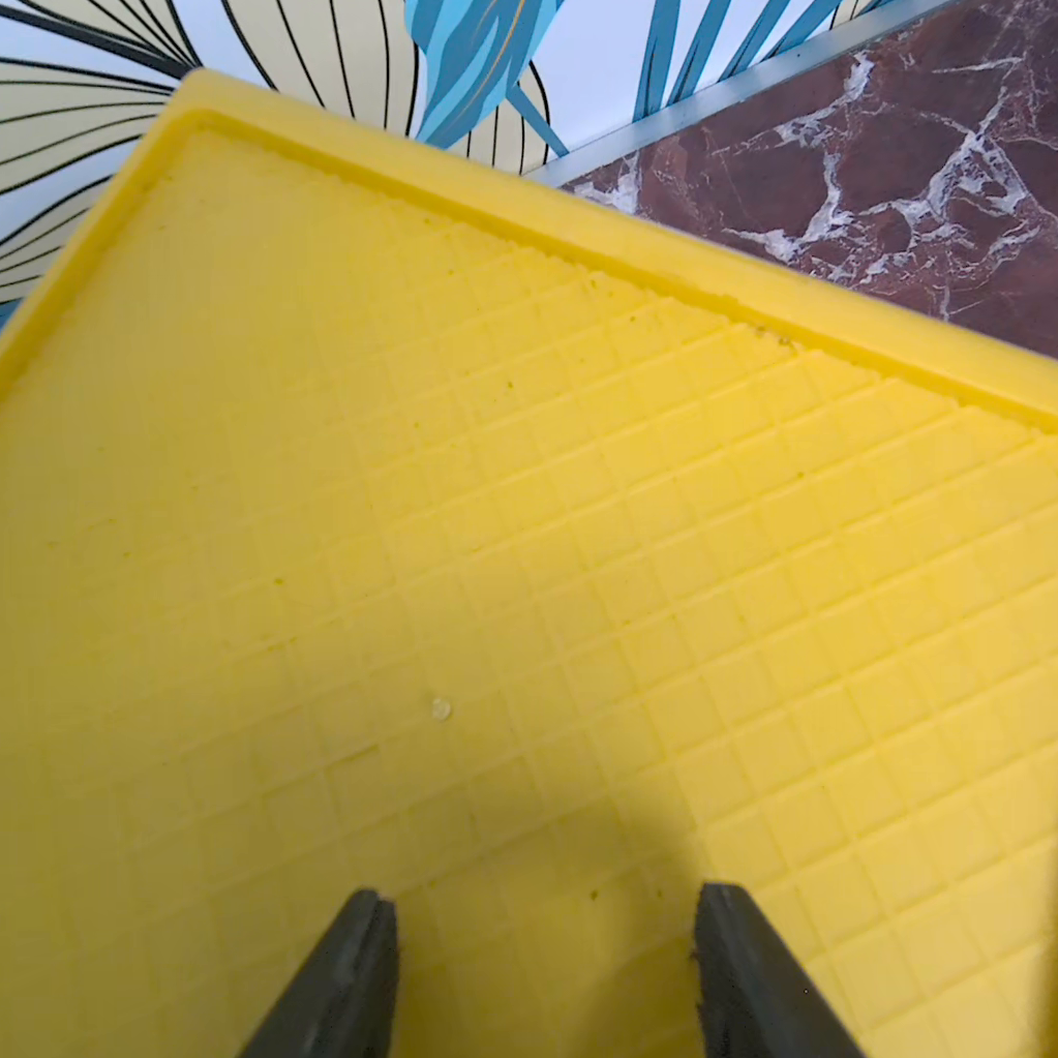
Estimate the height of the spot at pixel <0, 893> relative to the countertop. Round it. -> 22 cm
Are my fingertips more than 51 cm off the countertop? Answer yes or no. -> No
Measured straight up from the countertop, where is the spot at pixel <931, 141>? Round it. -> 0 cm
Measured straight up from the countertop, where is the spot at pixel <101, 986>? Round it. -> 22 cm
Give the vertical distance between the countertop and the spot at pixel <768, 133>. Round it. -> 0 cm
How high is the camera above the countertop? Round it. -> 33 cm
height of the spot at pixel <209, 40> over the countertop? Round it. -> 12 cm
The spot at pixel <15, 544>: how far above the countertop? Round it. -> 22 cm
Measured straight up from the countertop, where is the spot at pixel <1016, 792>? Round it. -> 23 cm
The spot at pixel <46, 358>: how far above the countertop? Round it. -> 22 cm
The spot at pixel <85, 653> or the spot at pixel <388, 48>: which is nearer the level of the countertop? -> The spot at pixel <388, 48>
